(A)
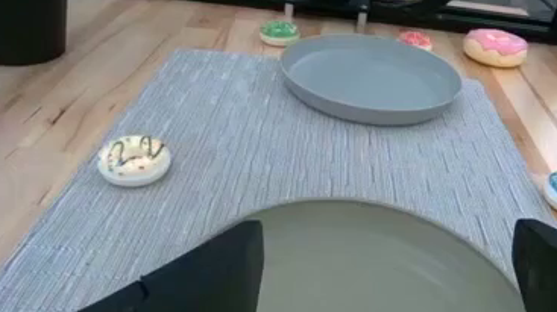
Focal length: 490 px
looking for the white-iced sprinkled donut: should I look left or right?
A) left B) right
A
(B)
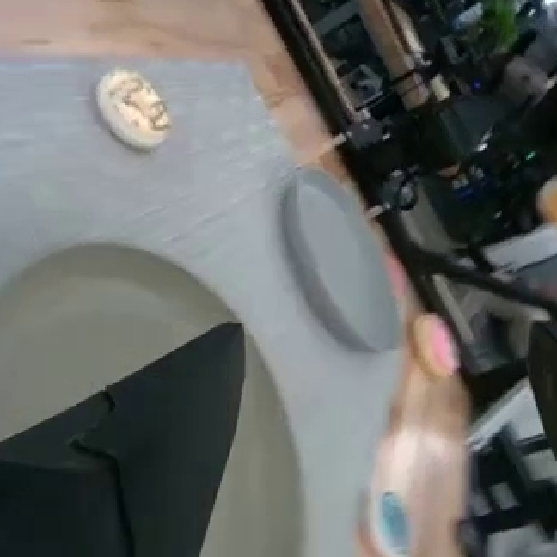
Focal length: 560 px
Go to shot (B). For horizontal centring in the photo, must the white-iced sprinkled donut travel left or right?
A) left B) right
B
